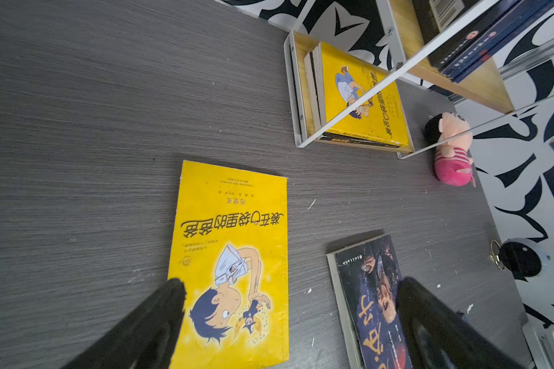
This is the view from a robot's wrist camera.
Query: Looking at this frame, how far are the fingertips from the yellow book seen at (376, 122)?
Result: 0.373 m
